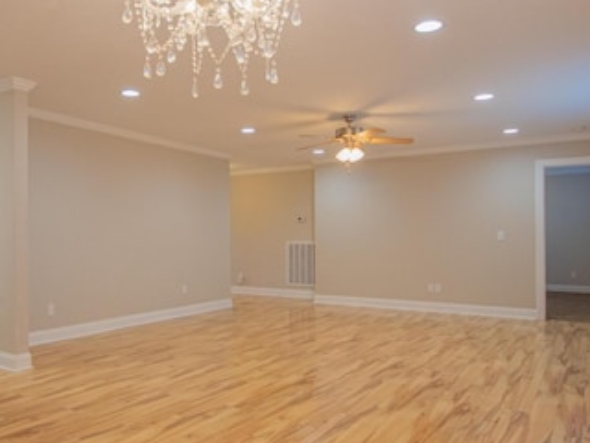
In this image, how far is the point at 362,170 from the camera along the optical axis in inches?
353

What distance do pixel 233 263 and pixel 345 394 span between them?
21.3 ft

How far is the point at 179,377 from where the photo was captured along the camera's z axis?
4.29 m

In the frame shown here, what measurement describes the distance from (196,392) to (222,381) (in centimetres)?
36

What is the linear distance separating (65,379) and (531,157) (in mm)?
6612

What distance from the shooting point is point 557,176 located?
11320 mm

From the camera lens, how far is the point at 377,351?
553 cm

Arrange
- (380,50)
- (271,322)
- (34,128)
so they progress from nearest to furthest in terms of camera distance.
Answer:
(380,50)
(34,128)
(271,322)

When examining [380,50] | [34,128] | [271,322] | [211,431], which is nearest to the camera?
[211,431]

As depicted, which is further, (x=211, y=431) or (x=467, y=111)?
(x=467, y=111)

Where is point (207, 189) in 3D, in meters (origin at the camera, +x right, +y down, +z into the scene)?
(-1.34, -0.48, 8.08)

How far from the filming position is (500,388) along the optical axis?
4351mm

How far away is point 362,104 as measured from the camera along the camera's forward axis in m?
5.57

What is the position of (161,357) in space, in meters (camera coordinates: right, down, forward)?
(-1.26, 1.28, 4.98)

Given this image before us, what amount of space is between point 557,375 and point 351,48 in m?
3.10

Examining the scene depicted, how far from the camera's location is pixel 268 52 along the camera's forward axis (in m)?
2.44

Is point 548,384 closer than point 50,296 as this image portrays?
Yes

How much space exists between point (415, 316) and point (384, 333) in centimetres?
151

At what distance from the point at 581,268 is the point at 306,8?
984 centimetres

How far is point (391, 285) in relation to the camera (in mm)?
8745

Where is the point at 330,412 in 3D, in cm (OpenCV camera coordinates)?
(21, 123, 358)

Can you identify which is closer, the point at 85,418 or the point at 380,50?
the point at 85,418

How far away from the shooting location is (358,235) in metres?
8.97
